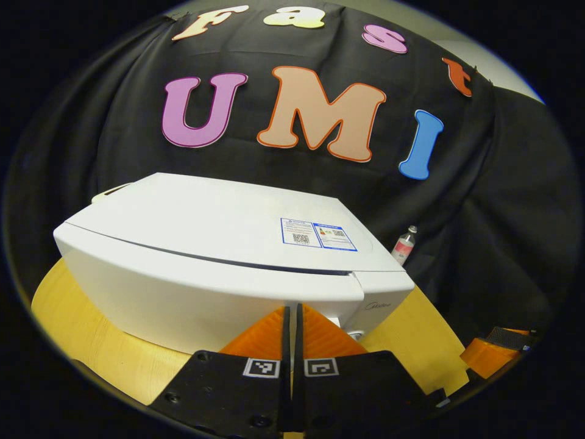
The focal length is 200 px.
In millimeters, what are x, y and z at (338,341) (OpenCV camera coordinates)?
(26, 79, 89)

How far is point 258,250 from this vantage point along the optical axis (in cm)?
16.6

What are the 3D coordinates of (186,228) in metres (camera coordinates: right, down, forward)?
(-0.103, 0.009, 0.170)

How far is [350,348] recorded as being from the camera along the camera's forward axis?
80 mm

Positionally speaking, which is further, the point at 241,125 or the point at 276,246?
the point at 241,125

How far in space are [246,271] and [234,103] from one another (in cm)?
55.1

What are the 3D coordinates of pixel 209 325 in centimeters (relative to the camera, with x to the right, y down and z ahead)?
(-7.7, 11.1, 14.3)

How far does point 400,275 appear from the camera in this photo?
17.1 cm

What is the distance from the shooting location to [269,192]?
12.52 inches

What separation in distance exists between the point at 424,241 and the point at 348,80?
732 millimetres

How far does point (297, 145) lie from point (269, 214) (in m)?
0.359

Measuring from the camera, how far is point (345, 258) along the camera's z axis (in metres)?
0.183

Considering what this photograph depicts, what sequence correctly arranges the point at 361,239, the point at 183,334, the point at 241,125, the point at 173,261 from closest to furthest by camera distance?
1. the point at 173,261
2. the point at 183,334
3. the point at 361,239
4. the point at 241,125

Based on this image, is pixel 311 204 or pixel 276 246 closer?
pixel 276 246

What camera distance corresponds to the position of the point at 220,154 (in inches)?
21.15

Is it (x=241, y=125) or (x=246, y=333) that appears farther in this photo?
(x=241, y=125)

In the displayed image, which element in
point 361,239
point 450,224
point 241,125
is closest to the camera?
point 361,239

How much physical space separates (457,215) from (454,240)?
0.391 ft

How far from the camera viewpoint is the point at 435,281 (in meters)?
0.676

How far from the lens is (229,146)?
1.720 feet

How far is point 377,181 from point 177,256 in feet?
1.917

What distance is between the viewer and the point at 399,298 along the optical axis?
161mm

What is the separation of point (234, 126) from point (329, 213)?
0.427m
